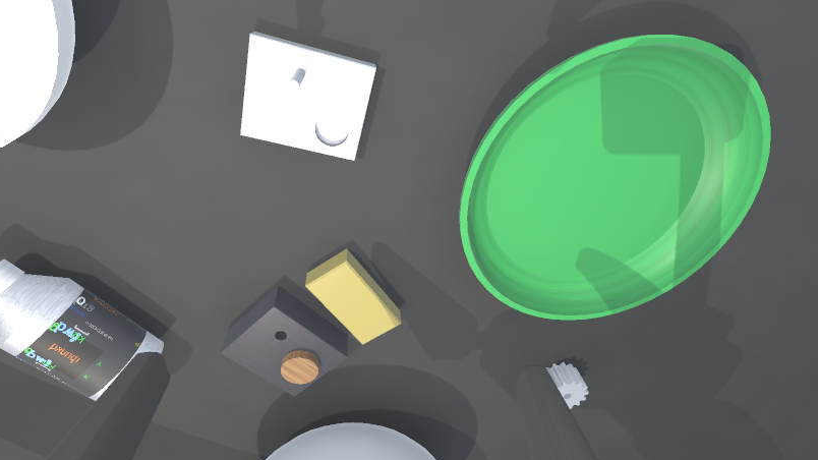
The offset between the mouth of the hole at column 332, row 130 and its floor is 0.5 cm.
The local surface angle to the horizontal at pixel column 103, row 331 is 73°.
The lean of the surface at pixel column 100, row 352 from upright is 41°.
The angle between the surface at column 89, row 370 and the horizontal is 22°.
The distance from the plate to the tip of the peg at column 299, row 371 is 0.7 cm.
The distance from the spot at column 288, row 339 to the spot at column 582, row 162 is 22.8 cm.
